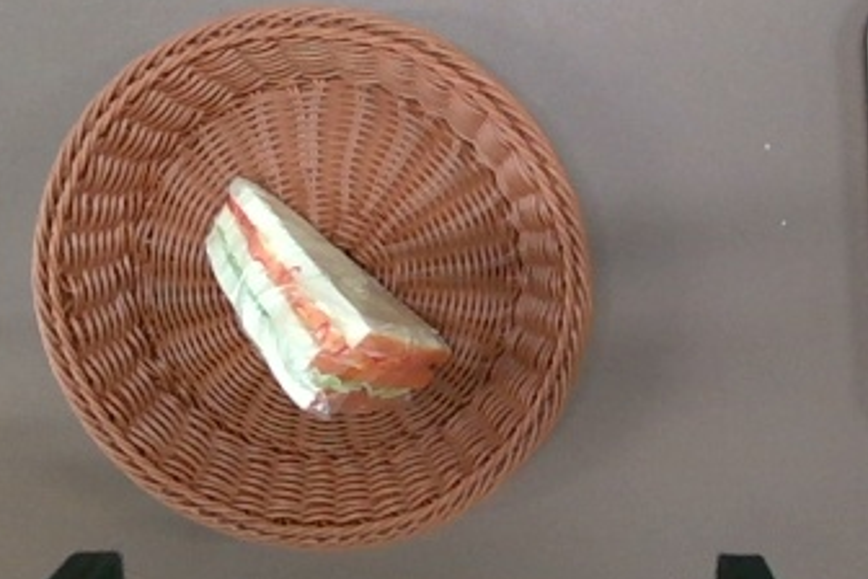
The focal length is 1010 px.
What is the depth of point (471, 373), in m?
0.580
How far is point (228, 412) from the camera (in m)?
0.585
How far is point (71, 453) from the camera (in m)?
0.603
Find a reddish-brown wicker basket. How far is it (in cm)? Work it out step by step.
Location: (350, 112)
Endpoints: (34, 277), (587, 277)
Span in pixels = 587 - 34 = 553 px
Real span ≈ 29.1 cm
Distance = focal length * real span / span in pixels = 1010 * 29.1 / 553 = 53.1 cm
